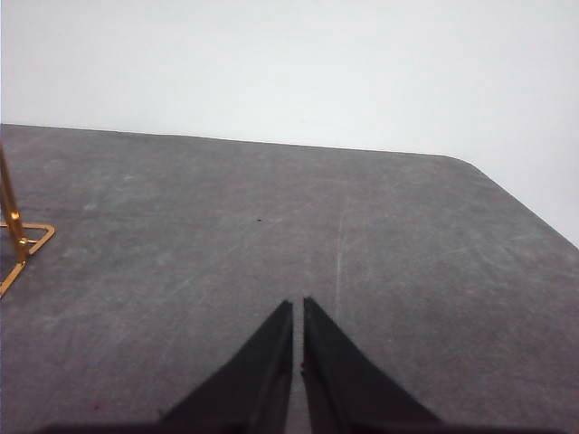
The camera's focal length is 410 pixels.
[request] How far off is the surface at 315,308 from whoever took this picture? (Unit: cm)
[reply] 12.0 centimeters.
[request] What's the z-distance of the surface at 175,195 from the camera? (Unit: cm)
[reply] 49.7 centimeters.
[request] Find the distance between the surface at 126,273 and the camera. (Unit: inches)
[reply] 13.9 inches.
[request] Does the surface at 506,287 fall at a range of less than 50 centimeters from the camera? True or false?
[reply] True.
